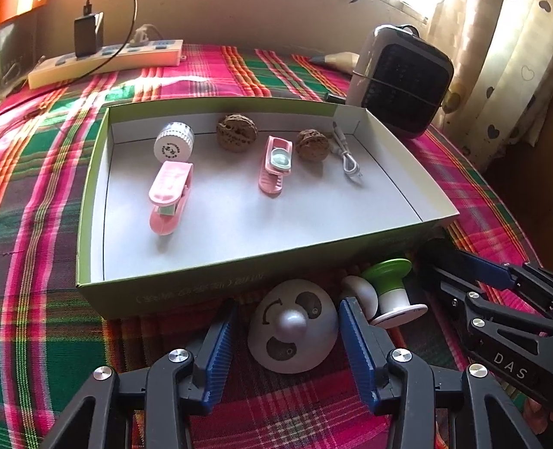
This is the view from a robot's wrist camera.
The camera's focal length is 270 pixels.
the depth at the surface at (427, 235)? I'd say 0.17 m.
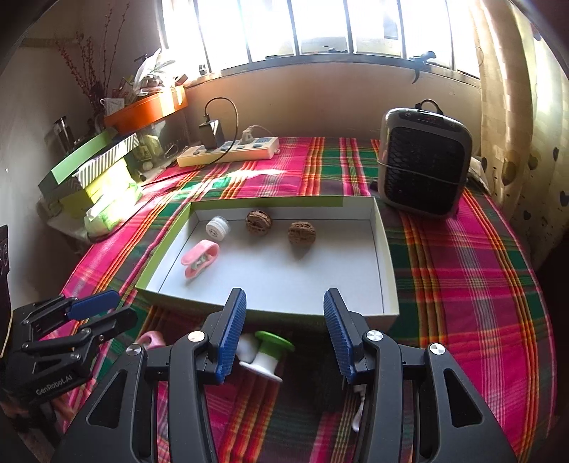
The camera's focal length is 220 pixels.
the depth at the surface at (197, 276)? I'd say 0.23 m.
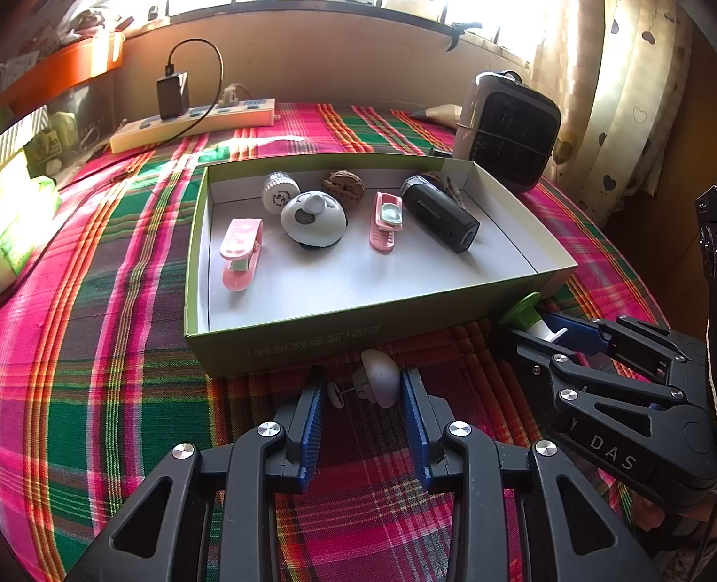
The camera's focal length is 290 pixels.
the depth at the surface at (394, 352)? I'd say 0.14 m.
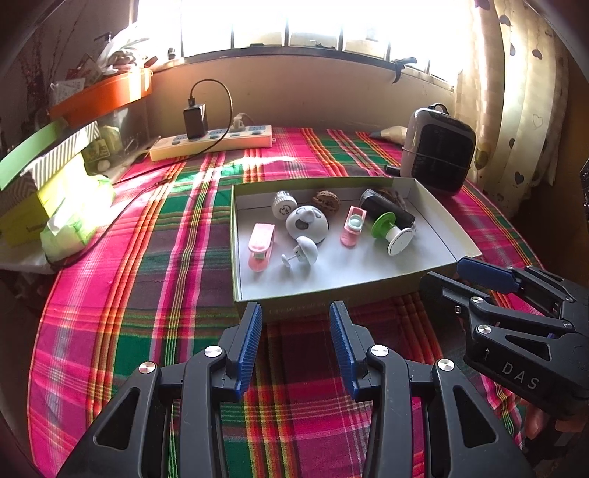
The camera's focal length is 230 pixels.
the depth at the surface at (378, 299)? I'd say 0.17 m.
